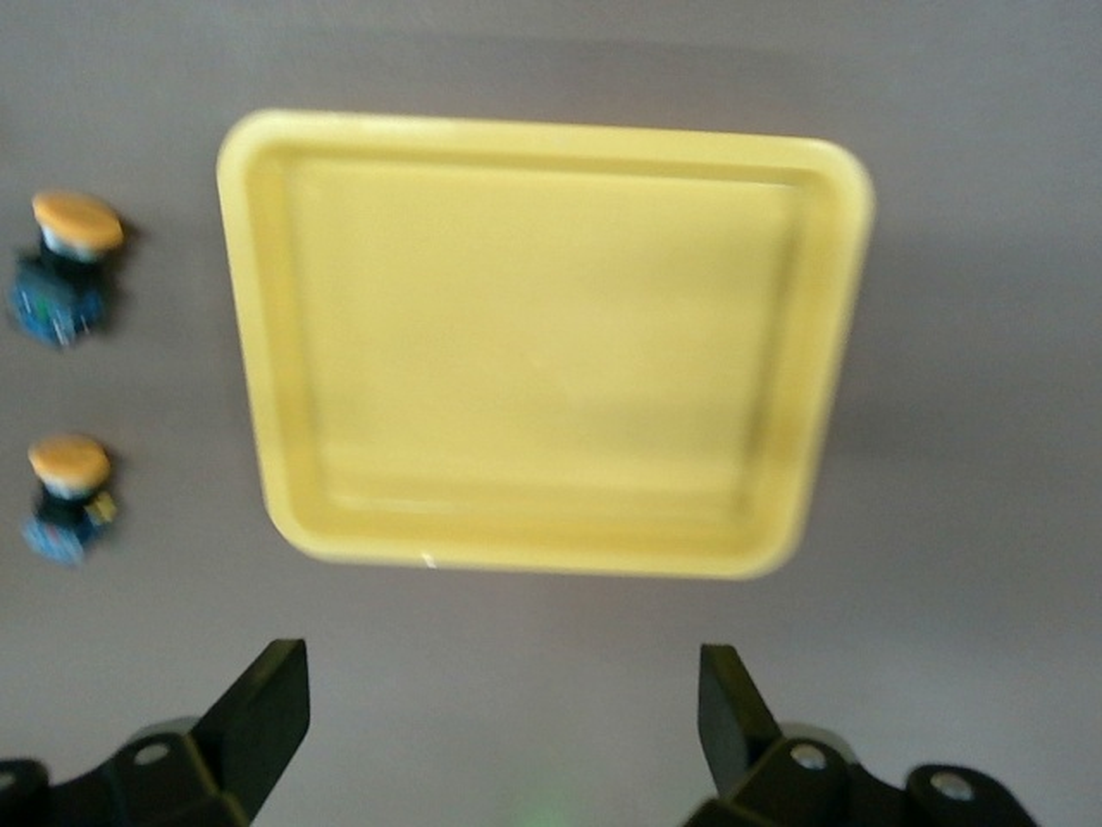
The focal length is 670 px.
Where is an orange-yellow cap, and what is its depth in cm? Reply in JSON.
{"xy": [81, 223], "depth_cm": 35.2}
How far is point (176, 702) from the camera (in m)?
0.525
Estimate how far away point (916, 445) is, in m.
0.420
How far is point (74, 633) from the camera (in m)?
0.498
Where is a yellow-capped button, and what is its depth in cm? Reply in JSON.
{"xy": [71, 460], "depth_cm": 41.4}
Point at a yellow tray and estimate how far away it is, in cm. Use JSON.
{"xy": [541, 345], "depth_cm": 39.9}
